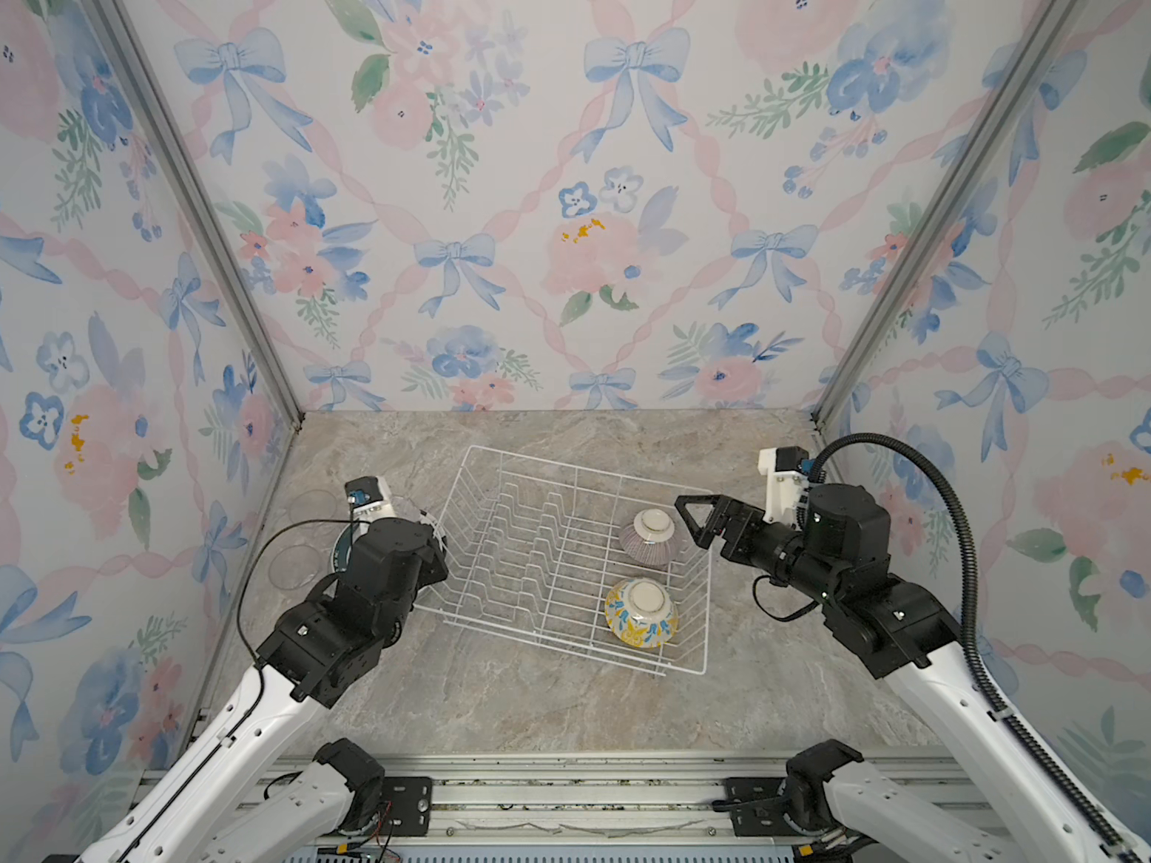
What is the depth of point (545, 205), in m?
0.911
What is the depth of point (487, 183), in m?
0.886
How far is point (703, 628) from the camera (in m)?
0.800
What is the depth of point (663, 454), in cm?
115.6
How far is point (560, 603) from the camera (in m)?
0.927
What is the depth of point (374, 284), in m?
1.019
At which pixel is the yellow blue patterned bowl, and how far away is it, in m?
(641, 612), 0.855 m
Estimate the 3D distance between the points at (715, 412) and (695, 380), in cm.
9.7
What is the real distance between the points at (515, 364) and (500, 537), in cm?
37.9
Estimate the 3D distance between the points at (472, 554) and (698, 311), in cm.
62.8
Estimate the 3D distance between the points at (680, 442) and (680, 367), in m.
0.160
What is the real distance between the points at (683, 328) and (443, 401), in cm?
53.2
